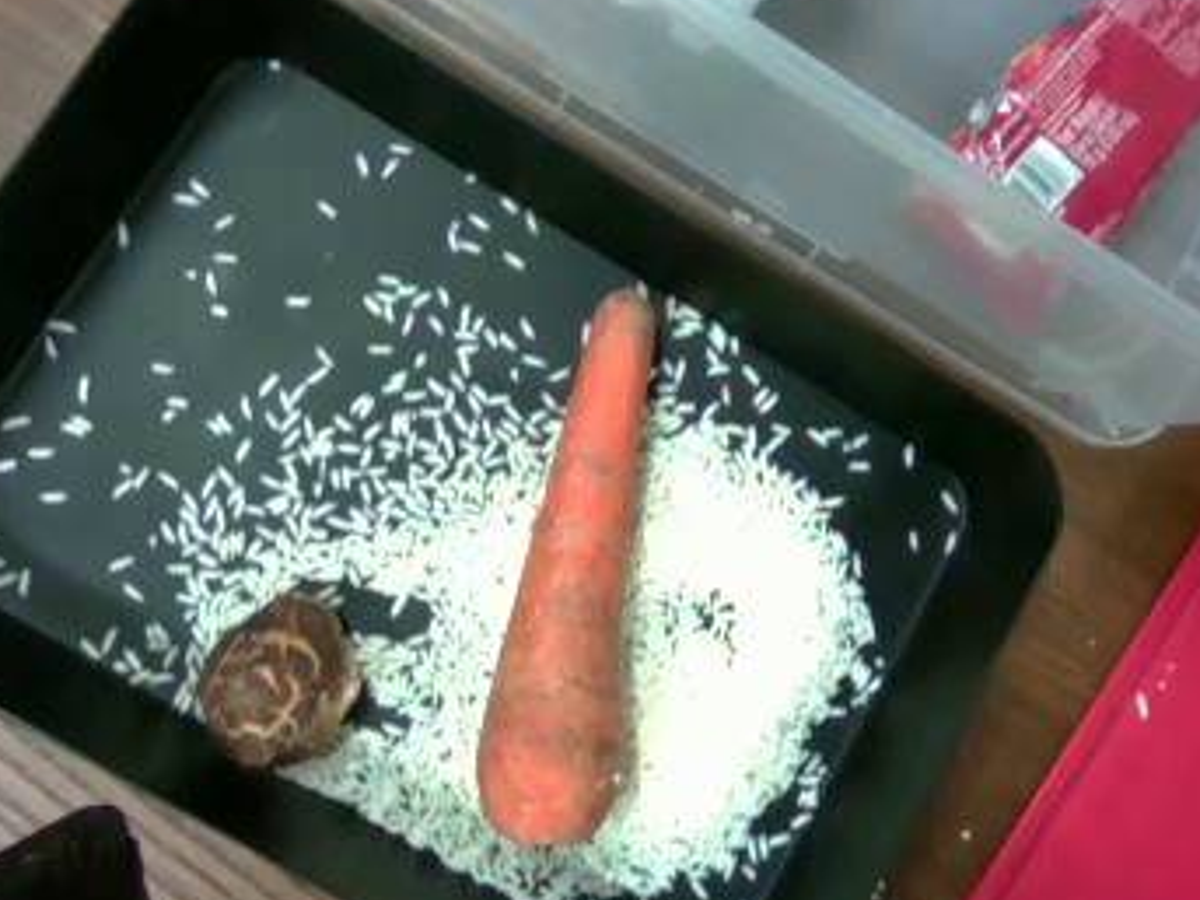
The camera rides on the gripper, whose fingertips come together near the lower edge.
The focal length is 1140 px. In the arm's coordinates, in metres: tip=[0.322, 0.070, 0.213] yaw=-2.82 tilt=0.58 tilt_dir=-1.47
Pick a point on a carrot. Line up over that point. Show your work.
Carrot: pixel (551, 744)
Spot straight below the gripper: (590, 685)
Gap right in the image ≈ -0.009 m
Gap up in the image ≈ -0.014 m
Image right, in the arm's axes = (cos(yaw), sin(yaw)) = (cos(-2.82), sin(-2.82)) = (-0.949, -0.316)
Image up, in the arm's axes = (-sin(yaw), cos(yaw)) = (0.316, -0.949)
Move = gap right · image right + gap up · image up = -0.009 · (-0.949, -0.316) + (-0.014) · (0.316, -0.949) = (0.004, 0.016) m
Goal = tip + move = (0.322, 0.070) + (0.004, 0.016) = (0.326, 0.086) m
Length of the move = √(0.004² + 0.016²) = 0.016 m
Lined up before the move (within 0.02 m)? 0.016 < 0.02, so yes
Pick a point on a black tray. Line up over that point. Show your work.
Black tray: pixel (194, 99)
Spot straight below the gripper: (590, 685)
Gap right in the image ≈ -0.111 m
Gap up in the image ≈ 0.155 m
Image right, in the arm's axes = (cos(yaw), sin(yaw)) = (cos(-2.82), sin(-2.82)) = (-0.949, -0.316)
Image up, in the arm's axes = (-sin(yaw), cos(yaw)) = (0.316, -0.949)
Move = gap right · image right + gap up · image up = -0.111 · (-0.949, -0.316) + 0.155 · (0.316, -0.949) = (0.154, -0.112) m
Goal = tip + move = (0.322, 0.070) + (0.154, -0.112) = (0.476, -0.042) m
Length of the move = √(0.154² + (-0.112)²) = 0.190 m
Lined up before the move (within 0.02 m)? 0.190 ≥ 0.02, so no
